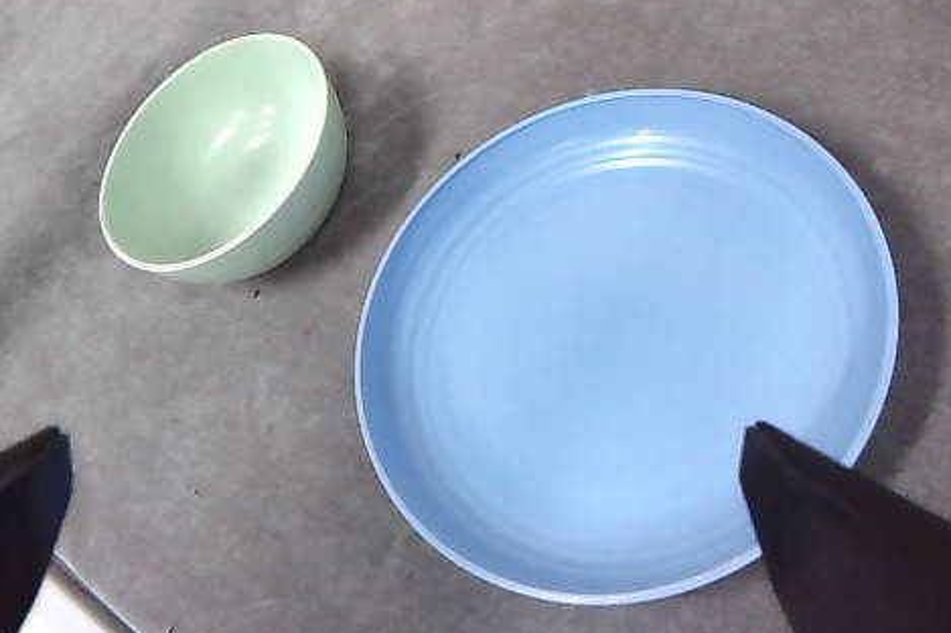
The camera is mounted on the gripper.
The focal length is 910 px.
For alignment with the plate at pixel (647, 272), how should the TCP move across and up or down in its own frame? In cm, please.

Shift 9.4 cm right and 7.0 cm down.

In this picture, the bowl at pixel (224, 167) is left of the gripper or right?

left

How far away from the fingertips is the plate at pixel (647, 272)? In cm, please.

25.1 cm in a straight line.

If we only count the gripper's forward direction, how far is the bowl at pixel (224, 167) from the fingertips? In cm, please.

The bowl at pixel (224, 167): 39.0 cm.

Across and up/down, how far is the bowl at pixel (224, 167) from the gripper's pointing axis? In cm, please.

You'd move 10.2 cm left and 7.9 cm down.

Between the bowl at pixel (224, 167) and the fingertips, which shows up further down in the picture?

In the picture, the fingertips appear further down.

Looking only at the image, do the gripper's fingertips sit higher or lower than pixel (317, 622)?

In the image, the gripper's fingertips appear higher than pixel (317, 622).

